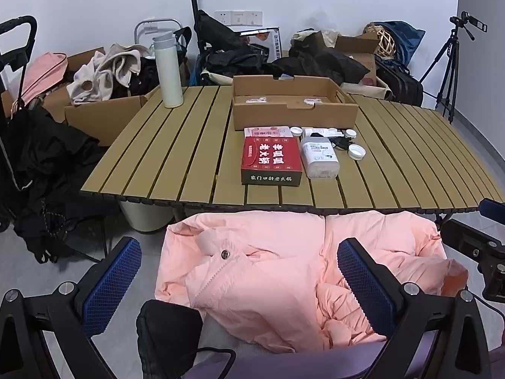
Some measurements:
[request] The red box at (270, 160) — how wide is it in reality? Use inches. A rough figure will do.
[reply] The width of the red box at (270, 160) is 4 in.
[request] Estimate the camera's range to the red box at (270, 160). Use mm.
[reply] The camera sees the red box at (270, 160) at a depth of 413 mm.
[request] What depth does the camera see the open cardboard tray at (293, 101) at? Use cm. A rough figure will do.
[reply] The camera is separated from the open cardboard tray at (293, 101) by 67 cm.
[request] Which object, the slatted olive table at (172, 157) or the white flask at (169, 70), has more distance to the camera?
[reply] As for the slatted olive table at (172, 157) and the white flask at (169, 70), the farther away is the white flask.
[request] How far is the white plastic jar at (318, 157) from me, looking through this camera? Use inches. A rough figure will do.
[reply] Relative to the camera, the white plastic jar at (318, 157) sits at a depth of 16 in.
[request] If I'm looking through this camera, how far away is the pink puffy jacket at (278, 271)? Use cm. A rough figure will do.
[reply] The depth of the pink puffy jacket at (278, 271) is 26 cm.
